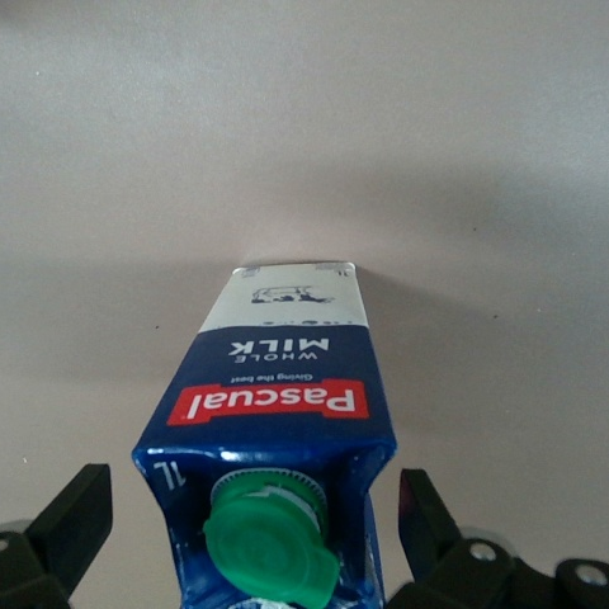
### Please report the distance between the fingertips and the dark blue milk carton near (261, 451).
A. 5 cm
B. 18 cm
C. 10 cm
A. 5 cm

